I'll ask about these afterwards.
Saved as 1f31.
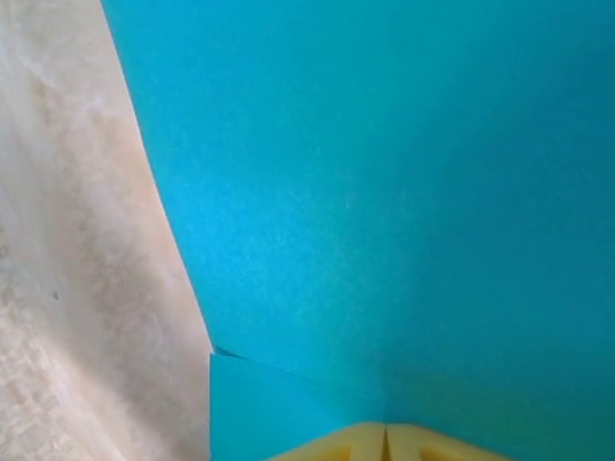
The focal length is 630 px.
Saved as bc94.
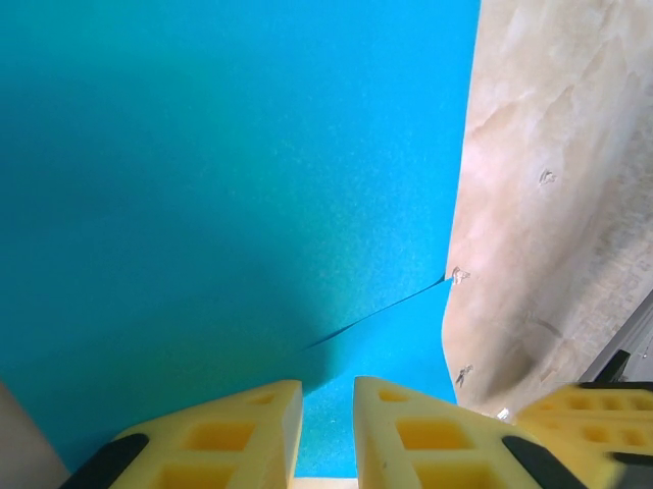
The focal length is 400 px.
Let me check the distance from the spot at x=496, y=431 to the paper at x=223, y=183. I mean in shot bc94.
about 59 mm
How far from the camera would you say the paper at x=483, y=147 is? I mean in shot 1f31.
about 65 mm
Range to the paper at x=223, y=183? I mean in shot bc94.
about 63 mm
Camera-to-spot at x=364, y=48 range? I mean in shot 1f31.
about 73 mm
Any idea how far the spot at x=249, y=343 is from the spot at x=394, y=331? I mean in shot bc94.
about 48 mm
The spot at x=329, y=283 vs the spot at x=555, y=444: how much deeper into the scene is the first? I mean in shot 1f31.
about 21 mm
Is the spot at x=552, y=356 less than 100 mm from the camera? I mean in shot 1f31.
yes
